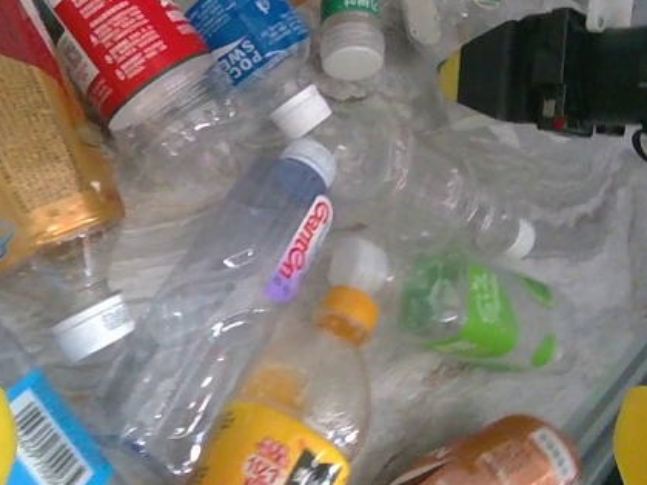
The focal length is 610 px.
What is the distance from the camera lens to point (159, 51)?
26.5cm

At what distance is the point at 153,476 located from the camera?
24.4 centimetres

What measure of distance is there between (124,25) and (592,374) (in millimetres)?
413

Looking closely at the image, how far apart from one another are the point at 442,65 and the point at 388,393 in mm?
211

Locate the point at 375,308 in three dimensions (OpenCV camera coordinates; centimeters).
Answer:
(2.7, 3.4, 32.0)

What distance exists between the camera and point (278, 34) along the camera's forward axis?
0.307 meters

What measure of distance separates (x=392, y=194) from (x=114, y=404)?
0.574 ft

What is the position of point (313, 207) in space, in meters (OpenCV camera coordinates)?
(-0.005, -0.018, 0.301)

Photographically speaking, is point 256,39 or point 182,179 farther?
point 182,179

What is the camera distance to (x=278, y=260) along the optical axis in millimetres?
283

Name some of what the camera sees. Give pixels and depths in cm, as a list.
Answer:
- plastic bottles (251, 287): 27.6 cm

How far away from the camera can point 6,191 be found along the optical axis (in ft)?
0.711

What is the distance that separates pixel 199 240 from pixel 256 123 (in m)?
0.090

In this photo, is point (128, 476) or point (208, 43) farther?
point (208, 43)

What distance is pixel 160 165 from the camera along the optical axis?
0.285 meters

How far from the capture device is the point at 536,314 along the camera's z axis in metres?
0.365

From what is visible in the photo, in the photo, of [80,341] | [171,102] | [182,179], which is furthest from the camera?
[182,179]

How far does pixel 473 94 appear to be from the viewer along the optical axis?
374mm
